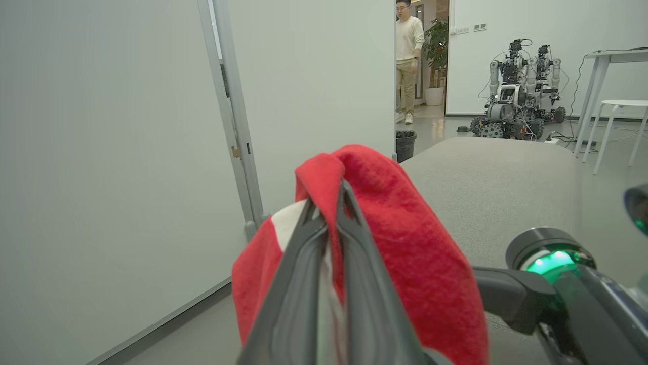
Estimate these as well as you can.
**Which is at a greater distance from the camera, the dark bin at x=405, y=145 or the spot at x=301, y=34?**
the dark bin at x=405, y=145

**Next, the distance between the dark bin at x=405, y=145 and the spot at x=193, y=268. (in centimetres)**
130.5 cm

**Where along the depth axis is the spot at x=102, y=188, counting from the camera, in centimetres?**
54.6 cm

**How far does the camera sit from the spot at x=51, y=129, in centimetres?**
47.0 cm

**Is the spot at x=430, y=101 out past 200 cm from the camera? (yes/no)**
yes

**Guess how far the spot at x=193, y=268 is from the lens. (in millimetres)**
731 mm

